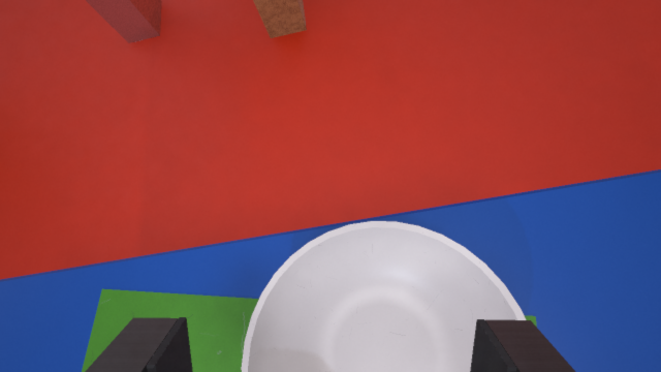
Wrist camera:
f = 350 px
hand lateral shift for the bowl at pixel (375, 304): right: 2.2 centimeters
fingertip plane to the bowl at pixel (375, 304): 7.5 centimeters
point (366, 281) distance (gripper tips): 8.5 centimeters
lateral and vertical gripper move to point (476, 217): right: 7.8 centimeters, up: 0.6 centimeters
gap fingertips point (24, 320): 22.1 centimeters
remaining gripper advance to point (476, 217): 9.5 centimeters
